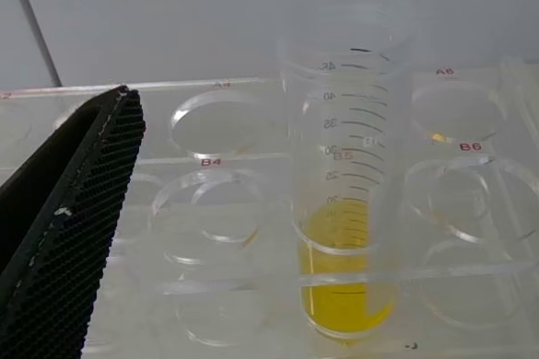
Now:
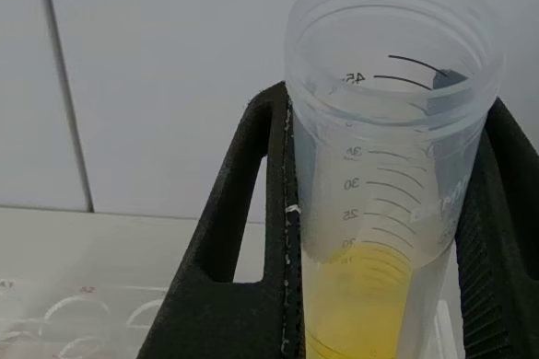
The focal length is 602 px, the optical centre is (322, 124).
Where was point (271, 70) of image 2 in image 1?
out of view
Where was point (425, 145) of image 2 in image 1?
moved
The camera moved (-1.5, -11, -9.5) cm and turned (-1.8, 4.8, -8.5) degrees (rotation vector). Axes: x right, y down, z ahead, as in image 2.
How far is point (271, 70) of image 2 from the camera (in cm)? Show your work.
In image 1: out of view, so can't triangulate
Estimated depth ≈ 32.3 cm
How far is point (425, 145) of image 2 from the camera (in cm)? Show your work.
In image 1: it moved, so can't triangulate
Estimated depth ≈ 8.1 cm
